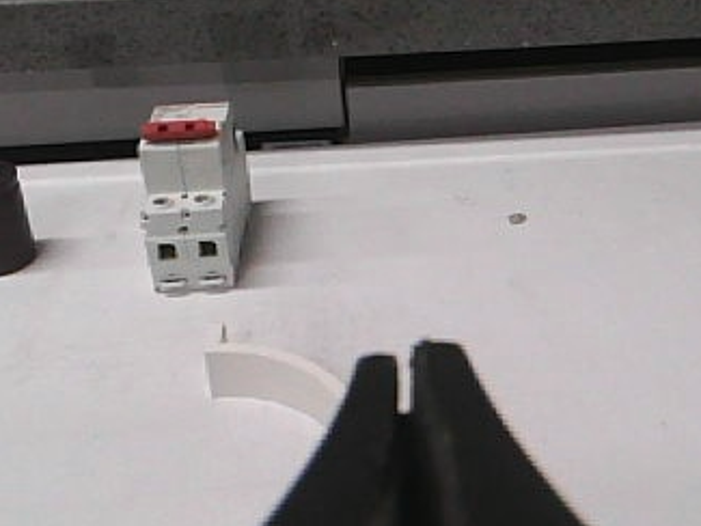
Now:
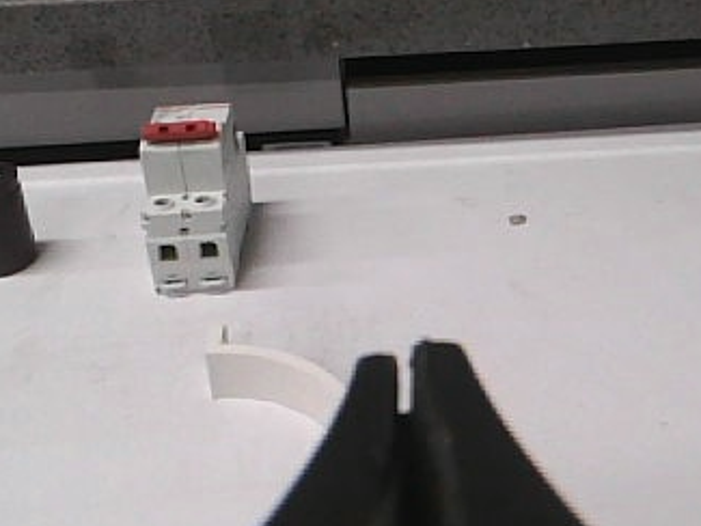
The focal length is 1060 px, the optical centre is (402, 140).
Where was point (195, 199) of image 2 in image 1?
[194, 198]
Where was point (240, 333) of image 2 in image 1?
[239, 332]
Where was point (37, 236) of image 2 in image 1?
[36, 235]
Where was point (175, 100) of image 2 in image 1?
[174, 99]
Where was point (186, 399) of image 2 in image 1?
[185, 399]
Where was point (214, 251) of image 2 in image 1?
[213, 250]
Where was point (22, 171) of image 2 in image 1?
[21, 170]
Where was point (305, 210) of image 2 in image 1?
[304, 209]
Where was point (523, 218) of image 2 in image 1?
[522, 217]
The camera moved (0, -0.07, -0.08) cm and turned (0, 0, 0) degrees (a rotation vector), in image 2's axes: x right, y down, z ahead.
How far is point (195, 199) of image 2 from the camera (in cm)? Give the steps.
Same point in image 1: (194, 198)
Lens distortion: small
With the camera's turn undone = (194, 198) rotated by (0, 0, 0) degrees = (194, 198)
Disparity in x = 194 − 195 = -1 px, too small to triangulate
Depth ≈ 45.9 cm
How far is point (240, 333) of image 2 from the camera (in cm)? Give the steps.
Same point in image 1: (239, 332)
Lens distortion: small
With the camera's turn undone = (239, 332) rotated by (0, 0, 0) degrees = (239, 332)
Disparity in x = 239 − 240 = -1 px, too small to triangulate
Depth ≈ 44.5 cm
